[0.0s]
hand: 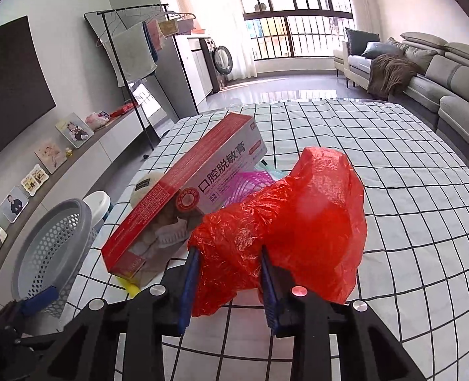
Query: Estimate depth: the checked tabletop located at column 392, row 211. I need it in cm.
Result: 18.9 centimeters.
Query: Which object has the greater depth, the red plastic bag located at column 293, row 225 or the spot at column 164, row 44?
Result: The spot at column 164, row 44.
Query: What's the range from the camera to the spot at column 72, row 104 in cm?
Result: 101.6 centimeters.
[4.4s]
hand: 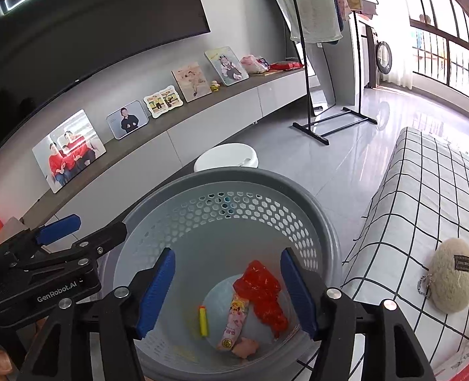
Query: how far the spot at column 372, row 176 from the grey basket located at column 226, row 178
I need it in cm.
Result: 89.7 centimeters.
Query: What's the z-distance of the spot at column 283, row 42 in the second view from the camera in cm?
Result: 128.4 centimeters.
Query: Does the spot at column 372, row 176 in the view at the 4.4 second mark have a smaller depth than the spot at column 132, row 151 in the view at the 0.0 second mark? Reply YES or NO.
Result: YES.
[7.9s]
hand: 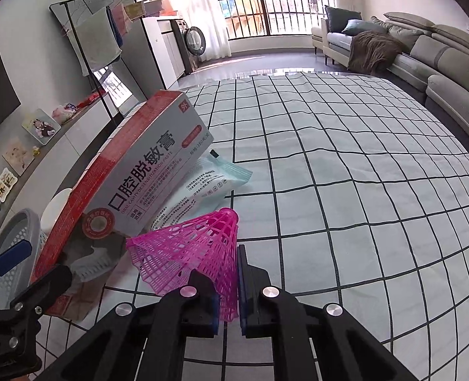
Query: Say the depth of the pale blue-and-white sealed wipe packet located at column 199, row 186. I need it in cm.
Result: 15.8 centimeters.
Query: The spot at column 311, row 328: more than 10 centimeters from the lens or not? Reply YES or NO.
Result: NO.
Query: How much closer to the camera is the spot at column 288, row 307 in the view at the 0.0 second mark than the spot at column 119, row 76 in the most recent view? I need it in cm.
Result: 133.3 centimeters.
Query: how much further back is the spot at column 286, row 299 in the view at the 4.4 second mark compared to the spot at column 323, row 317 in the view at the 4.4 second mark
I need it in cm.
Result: 26.5 centimeters.
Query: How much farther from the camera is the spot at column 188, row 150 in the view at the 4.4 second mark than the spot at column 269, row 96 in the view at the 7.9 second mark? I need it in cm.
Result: 50.6 centimeters.
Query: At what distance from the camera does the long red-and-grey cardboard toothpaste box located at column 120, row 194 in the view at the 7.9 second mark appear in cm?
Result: 11.8 centimeters.
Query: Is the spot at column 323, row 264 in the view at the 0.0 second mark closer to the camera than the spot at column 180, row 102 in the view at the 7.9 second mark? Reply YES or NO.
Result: YES.
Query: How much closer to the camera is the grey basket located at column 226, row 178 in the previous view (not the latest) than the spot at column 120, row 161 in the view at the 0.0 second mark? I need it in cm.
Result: 127.5 centimeters.
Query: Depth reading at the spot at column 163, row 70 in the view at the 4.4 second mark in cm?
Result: 87.1 centimeters.
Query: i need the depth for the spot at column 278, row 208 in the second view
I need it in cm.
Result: 26.3 centimeters.
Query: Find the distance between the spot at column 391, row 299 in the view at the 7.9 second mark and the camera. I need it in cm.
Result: 9.6 centimeters.
